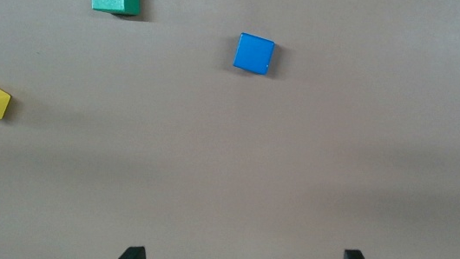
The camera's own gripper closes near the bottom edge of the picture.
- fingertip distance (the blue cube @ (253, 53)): 36.9 cm.
